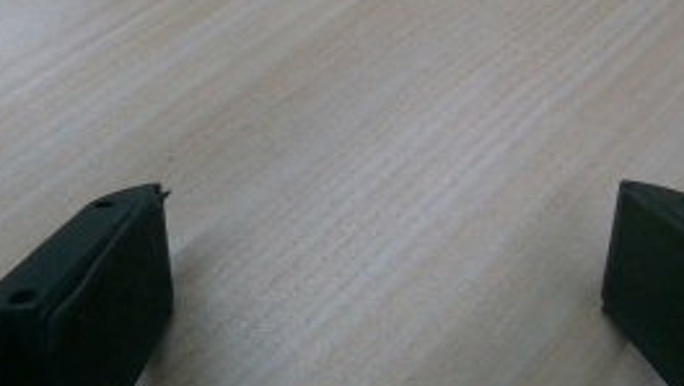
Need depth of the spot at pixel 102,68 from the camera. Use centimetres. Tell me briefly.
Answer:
About 12.8 cm from the camera.
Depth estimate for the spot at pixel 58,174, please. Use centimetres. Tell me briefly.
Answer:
Depth: 11.5 cm.
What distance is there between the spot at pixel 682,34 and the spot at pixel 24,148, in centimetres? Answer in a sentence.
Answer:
I'd say 15.3 cm.
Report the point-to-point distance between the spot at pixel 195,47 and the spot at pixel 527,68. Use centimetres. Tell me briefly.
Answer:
Just about 7.7 cm.
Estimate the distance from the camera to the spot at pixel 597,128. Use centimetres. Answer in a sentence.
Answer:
The spot at pixel 597,128 sits about 12.1 cm away.
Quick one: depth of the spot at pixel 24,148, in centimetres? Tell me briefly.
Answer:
Approximately 11.8 cm.
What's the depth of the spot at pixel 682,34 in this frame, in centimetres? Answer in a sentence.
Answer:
The depth is 13.4 cm.
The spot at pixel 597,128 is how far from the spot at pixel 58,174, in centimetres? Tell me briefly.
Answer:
Around 11.4 cm, point to point.
